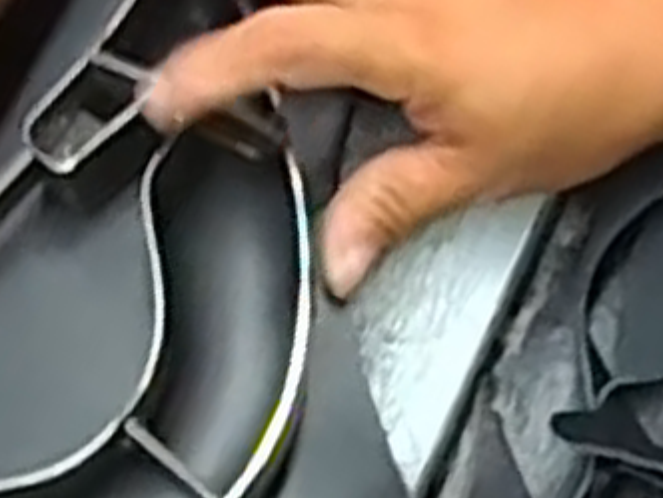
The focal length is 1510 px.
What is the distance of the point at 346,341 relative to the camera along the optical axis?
436mm

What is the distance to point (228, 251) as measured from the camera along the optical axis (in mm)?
452

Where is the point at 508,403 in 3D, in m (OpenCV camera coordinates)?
(0.053, 0.047, 0.462)

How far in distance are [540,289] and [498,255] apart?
0.113 feet

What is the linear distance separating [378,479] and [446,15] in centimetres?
12.6

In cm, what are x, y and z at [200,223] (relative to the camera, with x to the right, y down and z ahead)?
(-4.0, -0.8, 46.2)

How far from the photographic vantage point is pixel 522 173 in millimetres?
424

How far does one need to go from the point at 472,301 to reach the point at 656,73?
0.273 ft

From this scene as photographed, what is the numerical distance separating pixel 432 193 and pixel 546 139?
3.6 centimetres

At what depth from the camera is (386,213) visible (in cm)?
43.1

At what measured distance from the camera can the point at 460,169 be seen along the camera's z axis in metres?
0.42

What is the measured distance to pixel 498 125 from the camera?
41.0 cm

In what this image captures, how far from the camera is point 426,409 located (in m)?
0.43

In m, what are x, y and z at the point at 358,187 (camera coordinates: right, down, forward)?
(0.007, -0.018, 0.436)

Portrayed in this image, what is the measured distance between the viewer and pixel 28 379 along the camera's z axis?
0.43m

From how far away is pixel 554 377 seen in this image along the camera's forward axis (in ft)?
1.52
